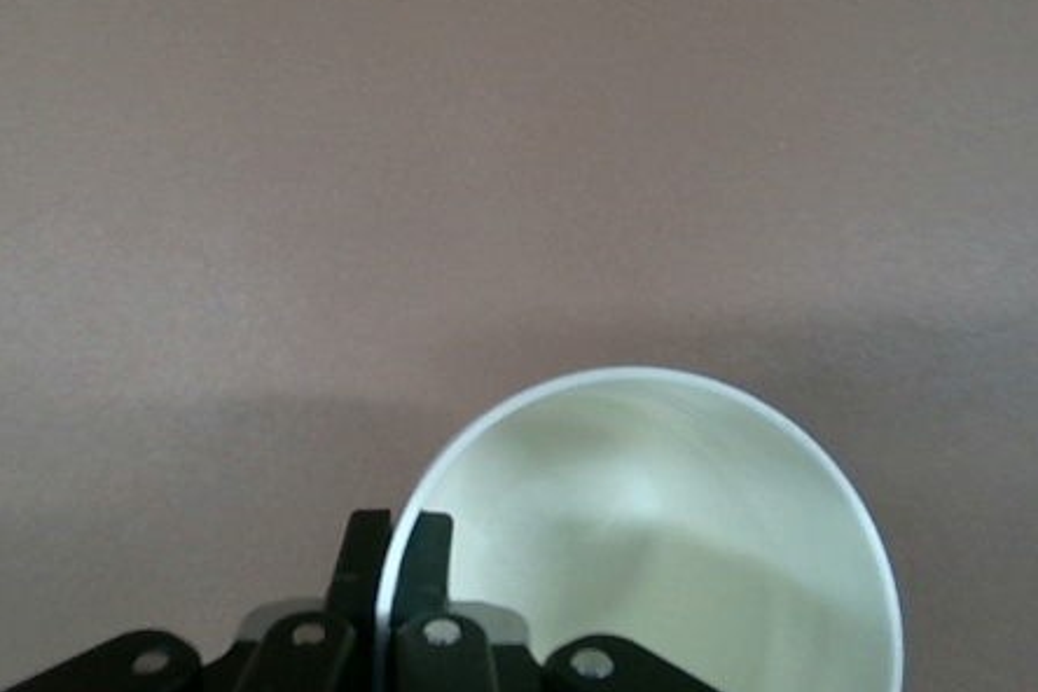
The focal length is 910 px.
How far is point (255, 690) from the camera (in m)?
0.103
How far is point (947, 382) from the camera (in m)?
0.265
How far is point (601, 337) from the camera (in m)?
0.267
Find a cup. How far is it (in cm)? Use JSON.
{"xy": [641, 503], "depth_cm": 20.0}
